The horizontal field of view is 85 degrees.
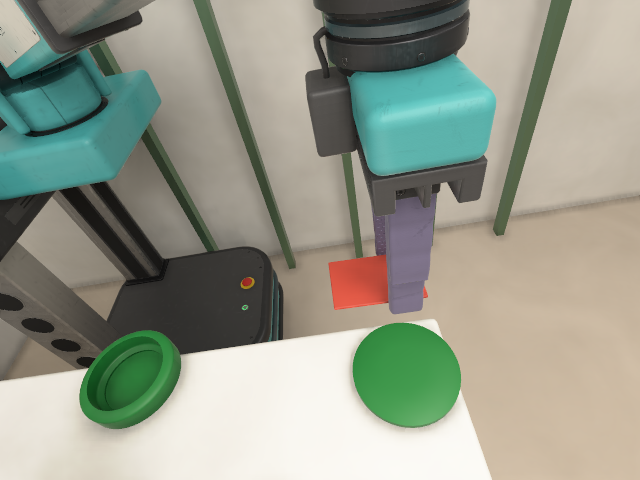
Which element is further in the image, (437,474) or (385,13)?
(437,474)

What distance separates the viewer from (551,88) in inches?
45.04

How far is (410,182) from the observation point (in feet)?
0.47

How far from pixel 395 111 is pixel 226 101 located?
110.7cm

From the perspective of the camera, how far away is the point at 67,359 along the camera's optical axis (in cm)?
92.5

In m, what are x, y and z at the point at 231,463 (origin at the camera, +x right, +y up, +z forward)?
(-0.094, -0.237, 0.370)

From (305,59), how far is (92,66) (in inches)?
22.77

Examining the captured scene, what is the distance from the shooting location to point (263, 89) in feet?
3.56

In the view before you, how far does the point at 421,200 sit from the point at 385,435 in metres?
0.31

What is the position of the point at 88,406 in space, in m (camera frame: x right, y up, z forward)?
(-0.275, -0.198, 0.414)

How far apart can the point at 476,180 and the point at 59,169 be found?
2.375ft

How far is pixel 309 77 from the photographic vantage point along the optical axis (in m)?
0.18

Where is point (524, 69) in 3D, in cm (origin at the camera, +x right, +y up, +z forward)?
(64.3, 53.6, 109.5)

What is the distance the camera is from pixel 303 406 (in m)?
0.40

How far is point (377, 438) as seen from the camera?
14.31 inches

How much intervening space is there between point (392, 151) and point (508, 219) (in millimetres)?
1615

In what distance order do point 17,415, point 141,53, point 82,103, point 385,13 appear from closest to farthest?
point 385,13
point 17,415
point 82,103
point 141,53

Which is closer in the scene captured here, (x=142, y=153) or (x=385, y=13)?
(x=385, y=13)

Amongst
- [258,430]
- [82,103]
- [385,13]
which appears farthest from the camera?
[82,103]

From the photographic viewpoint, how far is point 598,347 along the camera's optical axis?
1096 mm

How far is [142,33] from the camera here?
960mm

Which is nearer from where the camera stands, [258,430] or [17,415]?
[258,430]

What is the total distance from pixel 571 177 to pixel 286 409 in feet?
5.02
